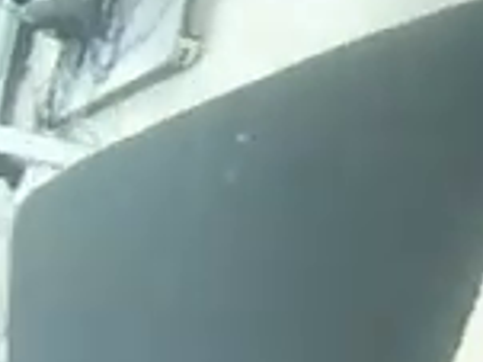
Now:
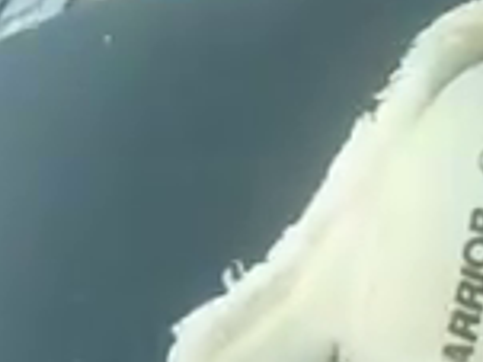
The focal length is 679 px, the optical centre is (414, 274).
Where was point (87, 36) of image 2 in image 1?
[221, 135]
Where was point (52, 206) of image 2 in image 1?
[222, 302]
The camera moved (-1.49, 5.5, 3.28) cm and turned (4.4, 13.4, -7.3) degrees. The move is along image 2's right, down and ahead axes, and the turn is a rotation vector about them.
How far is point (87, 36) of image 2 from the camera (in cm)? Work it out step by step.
Match in image 1: (221, 135)
Lens distortion: too large to triangulate
Depth by eye ≈ 31.8 cm
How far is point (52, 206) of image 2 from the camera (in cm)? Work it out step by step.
Match in image 1: (222, 302)
Lens distortion: too large to triangulate
Depth by eye ≈ 28.9 cm
